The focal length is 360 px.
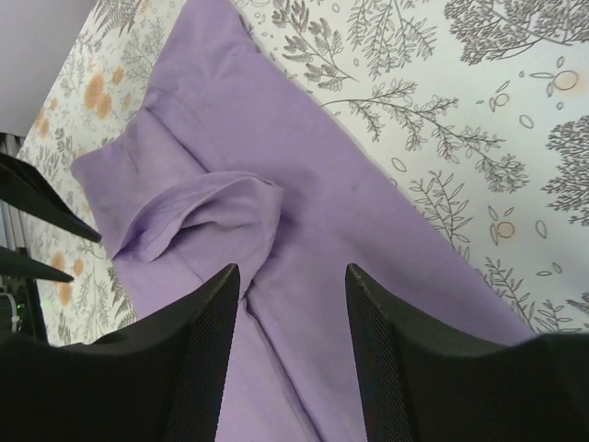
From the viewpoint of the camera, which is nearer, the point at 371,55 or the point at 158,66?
the point at 371,55

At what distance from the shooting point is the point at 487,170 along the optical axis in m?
0.176

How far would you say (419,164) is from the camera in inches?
7.73

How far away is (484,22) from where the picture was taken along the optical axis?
0.186 meters

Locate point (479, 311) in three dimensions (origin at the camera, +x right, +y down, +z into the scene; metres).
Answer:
(0.088, 0.041, 0.170)

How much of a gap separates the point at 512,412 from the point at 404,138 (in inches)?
7.11

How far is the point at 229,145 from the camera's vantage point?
0.280 metres

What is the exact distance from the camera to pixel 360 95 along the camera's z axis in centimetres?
22.3

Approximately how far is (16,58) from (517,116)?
67.0 centimetres

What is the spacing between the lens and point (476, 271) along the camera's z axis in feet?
0.569

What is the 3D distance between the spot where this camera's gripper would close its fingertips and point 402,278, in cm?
7.5

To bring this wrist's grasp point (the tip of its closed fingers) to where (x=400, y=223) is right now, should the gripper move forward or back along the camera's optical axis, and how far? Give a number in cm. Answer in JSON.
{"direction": "forward", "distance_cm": 4.8}

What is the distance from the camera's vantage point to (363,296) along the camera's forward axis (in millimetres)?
110

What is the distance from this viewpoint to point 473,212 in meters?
0.178

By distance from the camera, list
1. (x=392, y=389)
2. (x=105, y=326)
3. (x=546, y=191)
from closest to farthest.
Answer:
(x=392, y=389), (x=546, y=191), (x=105, y=326)

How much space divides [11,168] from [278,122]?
18.7 centimetres

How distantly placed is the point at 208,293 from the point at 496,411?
0.081 m

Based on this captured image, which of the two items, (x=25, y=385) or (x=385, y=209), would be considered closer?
(x=25, y=385)

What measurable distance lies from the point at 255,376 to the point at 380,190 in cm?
14.7

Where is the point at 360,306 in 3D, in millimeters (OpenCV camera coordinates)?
(21, 26, 116)

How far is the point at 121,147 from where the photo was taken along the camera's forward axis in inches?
13.96

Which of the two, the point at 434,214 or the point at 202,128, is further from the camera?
the point at 202,128

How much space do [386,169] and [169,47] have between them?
9.15 inches

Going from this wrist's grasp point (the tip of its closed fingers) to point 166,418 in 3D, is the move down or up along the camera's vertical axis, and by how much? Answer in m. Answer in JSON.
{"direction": "down", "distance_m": 0.018}

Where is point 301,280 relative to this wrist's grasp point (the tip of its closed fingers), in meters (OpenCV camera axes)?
(0.006, 0.016, 0.080)

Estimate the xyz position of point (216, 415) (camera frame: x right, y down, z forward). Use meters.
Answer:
(-0.024, 0.058, 0.110)

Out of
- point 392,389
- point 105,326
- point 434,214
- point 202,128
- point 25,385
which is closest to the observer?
point 25,385
